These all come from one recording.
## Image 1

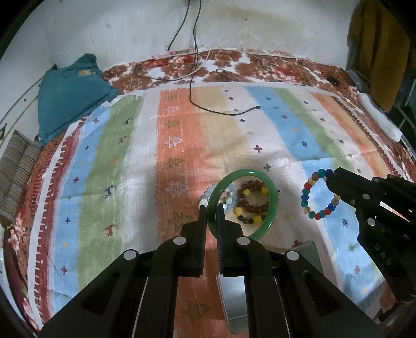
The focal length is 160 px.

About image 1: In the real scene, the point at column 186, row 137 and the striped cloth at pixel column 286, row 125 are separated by 29cm, point to point.
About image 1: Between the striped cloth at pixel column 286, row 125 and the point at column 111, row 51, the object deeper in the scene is the point at column 111, row 51.
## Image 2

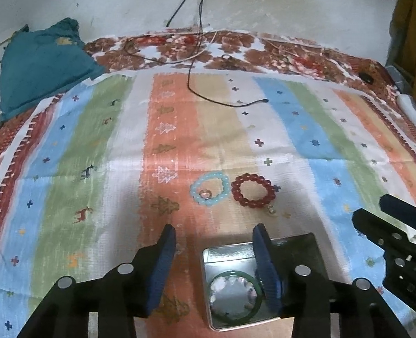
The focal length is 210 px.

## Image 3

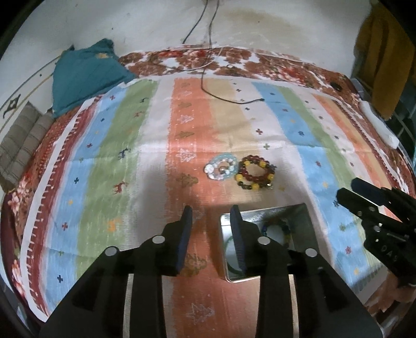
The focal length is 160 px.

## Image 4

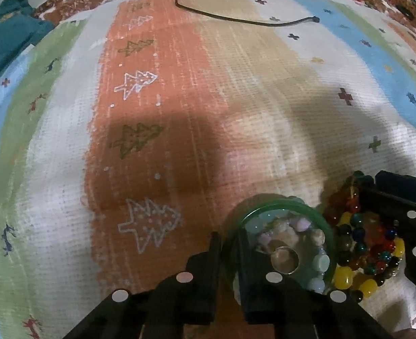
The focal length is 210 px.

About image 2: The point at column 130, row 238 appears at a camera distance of 27cm.
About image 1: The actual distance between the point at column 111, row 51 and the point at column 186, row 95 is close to 64cm.
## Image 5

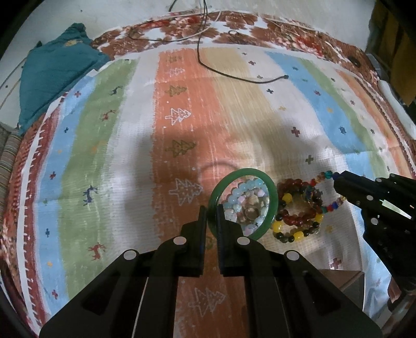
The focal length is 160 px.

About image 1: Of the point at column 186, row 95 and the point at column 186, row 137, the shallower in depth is the point at column 186, row 137.
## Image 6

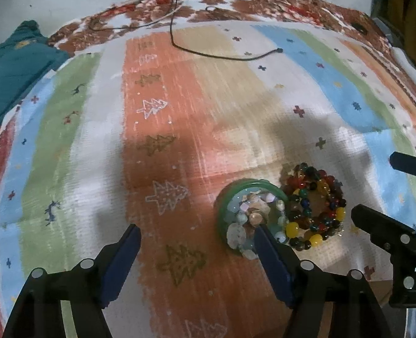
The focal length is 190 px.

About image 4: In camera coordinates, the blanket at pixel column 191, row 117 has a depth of 15cm.
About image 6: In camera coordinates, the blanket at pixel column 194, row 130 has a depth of 21cm.
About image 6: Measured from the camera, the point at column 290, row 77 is 27cm away.
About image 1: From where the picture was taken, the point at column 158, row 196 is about 28cm away.
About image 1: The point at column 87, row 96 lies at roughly 45cm from the camera.
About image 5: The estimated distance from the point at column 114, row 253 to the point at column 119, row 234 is 3cm.
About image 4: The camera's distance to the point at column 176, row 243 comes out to 12cm.
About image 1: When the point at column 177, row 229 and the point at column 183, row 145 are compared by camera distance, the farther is the point at column 183, row 145.
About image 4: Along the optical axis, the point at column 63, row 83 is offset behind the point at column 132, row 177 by 6cm.
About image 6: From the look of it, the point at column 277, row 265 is 7cm from the camera.
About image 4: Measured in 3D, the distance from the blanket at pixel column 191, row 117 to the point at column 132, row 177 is 6cm.
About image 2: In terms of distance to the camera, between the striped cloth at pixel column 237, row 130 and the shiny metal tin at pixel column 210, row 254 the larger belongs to the striped cloth.
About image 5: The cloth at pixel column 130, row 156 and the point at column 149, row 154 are 3cm apart.
